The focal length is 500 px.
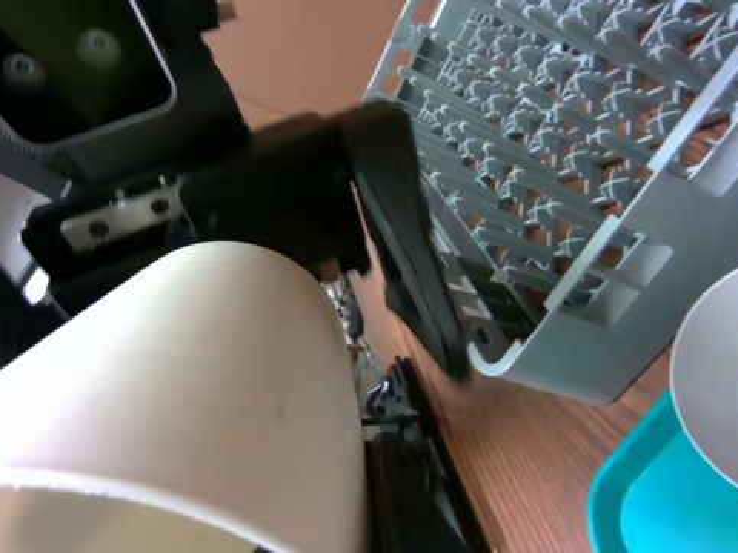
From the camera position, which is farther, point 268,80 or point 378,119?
point 268,80

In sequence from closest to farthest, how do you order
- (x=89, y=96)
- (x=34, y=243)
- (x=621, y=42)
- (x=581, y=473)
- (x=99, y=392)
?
(x=99, y=392), (x=89, y=96), (x=34, y=243), (x=581, y=473), (x=621, y=42)

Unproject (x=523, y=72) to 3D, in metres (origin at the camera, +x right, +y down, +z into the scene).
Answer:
(0.160, -0.211, 0.515)

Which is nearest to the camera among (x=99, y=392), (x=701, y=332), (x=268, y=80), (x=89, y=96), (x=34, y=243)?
(x=99, y=392)

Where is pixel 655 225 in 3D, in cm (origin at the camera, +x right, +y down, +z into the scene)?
(15.9, -2.9, 27.7)

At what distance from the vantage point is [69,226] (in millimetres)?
150

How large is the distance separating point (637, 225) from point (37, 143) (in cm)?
27.6

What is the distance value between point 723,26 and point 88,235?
0.406 meters

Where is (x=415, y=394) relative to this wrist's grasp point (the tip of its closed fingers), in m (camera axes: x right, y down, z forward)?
(0.055, 0.100, 0.477)

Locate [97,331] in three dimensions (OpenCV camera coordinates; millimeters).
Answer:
(-42, 8, 77)

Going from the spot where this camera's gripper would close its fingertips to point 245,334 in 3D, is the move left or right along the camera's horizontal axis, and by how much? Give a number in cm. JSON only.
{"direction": "left", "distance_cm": 1.9}

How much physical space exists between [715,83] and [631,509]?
0.263m

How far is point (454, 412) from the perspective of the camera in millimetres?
513

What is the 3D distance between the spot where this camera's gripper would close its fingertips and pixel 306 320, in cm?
2.8

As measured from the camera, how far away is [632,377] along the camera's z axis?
1.139ft

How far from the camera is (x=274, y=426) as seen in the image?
0.213 ft

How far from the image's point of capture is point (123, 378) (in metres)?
0.064

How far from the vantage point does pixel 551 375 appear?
33.0cm

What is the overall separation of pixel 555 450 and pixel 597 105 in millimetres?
289

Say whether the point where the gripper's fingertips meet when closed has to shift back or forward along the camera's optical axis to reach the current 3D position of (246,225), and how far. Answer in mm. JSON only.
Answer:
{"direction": "forward", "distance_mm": 65}

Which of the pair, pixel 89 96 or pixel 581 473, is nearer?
pixel 89 96

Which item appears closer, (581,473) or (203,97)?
(203,97)

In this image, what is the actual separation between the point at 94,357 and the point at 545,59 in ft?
1.706

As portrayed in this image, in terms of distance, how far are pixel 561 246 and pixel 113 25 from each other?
1.262 ft

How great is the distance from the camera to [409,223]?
124 mm

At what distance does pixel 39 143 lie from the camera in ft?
0.416

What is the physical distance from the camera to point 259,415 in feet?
0.213
